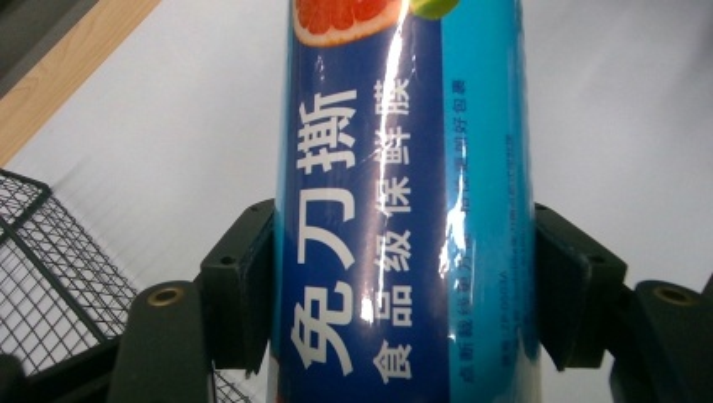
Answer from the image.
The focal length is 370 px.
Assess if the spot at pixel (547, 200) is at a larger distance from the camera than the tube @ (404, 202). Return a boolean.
True
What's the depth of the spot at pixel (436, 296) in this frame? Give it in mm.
53
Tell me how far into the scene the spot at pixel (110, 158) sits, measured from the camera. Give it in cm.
31.2
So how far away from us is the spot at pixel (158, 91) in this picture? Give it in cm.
32.4
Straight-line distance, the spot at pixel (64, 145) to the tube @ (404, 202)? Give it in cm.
38.2
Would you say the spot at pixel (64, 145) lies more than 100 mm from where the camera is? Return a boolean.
True
